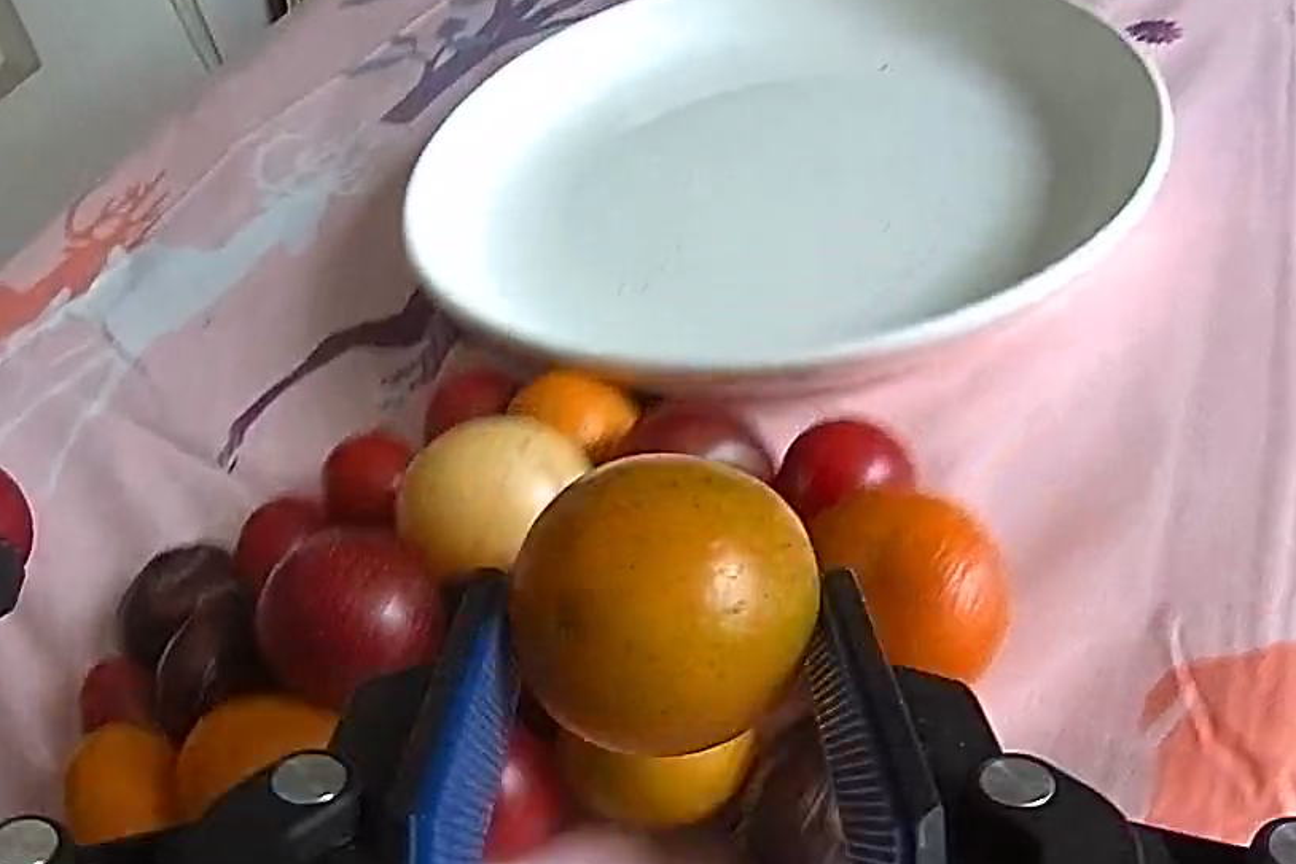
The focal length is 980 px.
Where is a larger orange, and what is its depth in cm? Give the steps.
Position in the image: (664, 583)
Opposite edges: (609, 749), (711, 464)
Apparent size = √((711 − 609)² + (749 − 464)²) = 303 px
True size ≈ 3.5 cm
Depth = focal length × true size / apparent size = 980 × 3.5 / 303 = 11.3 cm
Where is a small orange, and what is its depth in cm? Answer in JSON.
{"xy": [930, 575], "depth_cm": 17.1}
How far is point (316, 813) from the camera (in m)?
0.07
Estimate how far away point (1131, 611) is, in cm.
18.8
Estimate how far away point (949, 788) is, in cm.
7.7
